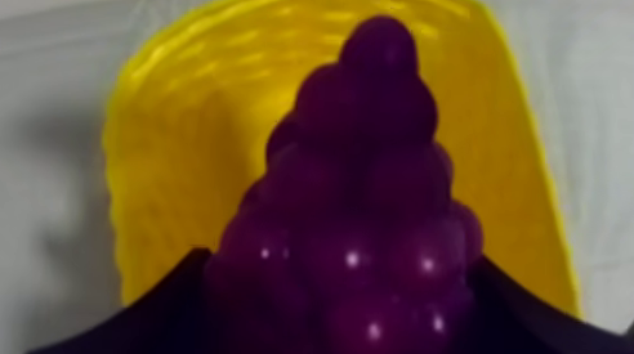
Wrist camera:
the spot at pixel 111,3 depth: 35 centimetres
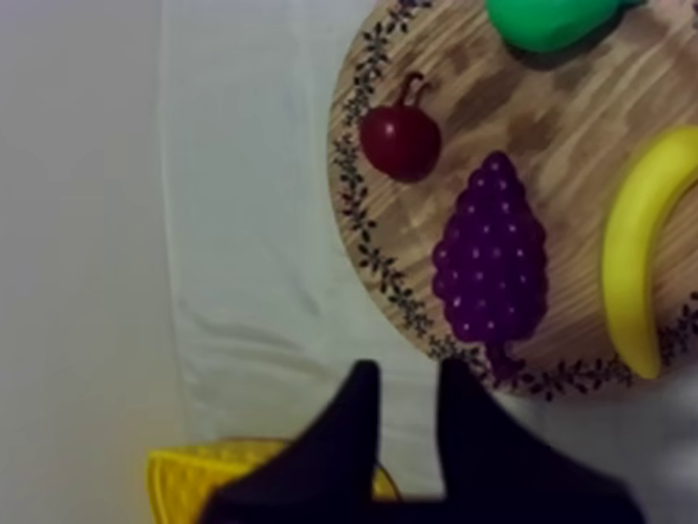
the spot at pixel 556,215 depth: 33 centimetres
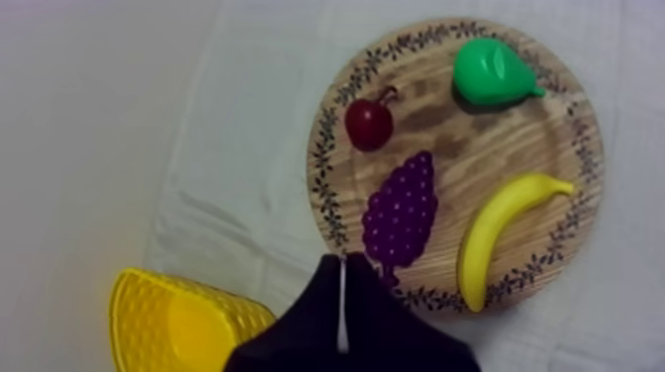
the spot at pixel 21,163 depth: 35 centimetres
